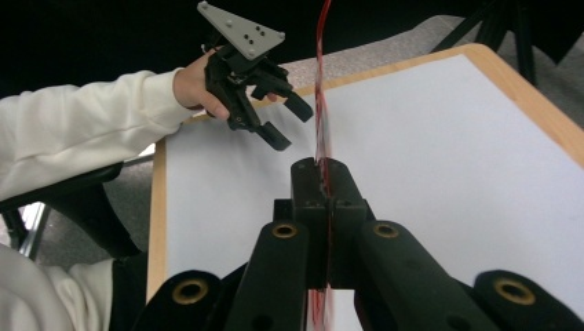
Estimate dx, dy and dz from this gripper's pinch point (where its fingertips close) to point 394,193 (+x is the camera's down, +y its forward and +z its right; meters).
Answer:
(0.028, 0.252, 0.117)

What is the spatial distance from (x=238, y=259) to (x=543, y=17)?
1459 mm

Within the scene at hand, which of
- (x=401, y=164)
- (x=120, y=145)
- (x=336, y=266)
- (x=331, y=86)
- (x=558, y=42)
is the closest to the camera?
(x=336, y=266)

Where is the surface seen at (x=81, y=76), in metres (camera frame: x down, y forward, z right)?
(-0.282, 0.945, -0.666)

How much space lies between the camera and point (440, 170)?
0.38 metres

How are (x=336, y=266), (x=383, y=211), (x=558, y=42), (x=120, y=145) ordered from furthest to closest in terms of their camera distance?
(x=558, y=42) > (x=120, y=145) > (x=383, y=211) > (x=336, y=266)

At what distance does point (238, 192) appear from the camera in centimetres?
39.9

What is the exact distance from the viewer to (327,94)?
48.0 centimetres

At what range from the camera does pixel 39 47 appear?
2.777 feet

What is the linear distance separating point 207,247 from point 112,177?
0.671 feet

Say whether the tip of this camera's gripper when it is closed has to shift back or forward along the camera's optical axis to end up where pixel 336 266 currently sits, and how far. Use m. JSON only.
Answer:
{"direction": "back", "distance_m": 0.031}

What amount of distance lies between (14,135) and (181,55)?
0.71 metres

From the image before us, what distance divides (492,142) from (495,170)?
0.144ft

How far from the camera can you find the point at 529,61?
1.21 metres

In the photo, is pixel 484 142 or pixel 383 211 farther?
pixel 484 142

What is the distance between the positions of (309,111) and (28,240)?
4.547ft

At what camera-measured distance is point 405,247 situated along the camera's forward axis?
0.06m

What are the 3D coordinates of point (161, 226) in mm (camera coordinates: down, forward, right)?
(81, 391, -170)

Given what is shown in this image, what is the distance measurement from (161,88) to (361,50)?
4.219 ft

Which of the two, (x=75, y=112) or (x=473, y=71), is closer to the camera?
(x=75, y=112)

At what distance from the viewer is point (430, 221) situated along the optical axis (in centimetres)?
34.0

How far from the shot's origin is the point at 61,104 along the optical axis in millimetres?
402

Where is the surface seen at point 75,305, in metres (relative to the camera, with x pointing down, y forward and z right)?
(0.191, 0.404, -0.295)

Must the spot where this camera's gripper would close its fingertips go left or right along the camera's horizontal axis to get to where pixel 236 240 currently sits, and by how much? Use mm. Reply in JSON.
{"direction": "left", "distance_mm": 75}

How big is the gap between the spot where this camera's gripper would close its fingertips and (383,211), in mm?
266

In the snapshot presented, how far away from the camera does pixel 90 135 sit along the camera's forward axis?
424 millimetres

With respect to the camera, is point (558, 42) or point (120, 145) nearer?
point (120, 145)
